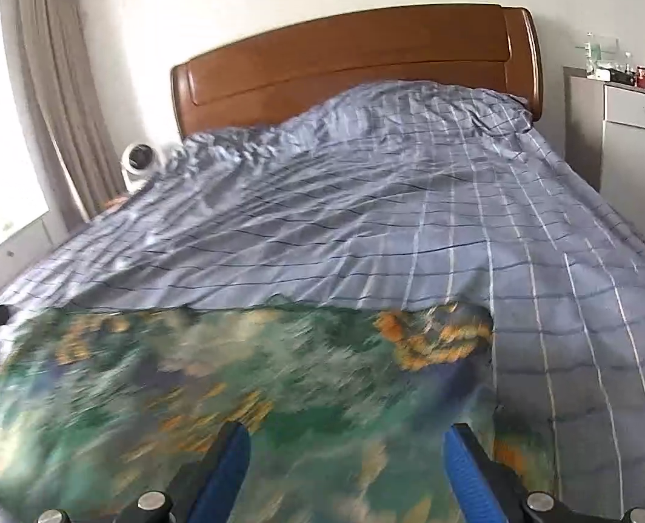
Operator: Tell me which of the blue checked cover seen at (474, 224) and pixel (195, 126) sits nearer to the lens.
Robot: the blue checked cover seen at (474, 224)
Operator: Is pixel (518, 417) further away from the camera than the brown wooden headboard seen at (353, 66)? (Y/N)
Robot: N
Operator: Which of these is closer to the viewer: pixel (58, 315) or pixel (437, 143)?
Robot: pixel (58, 315)
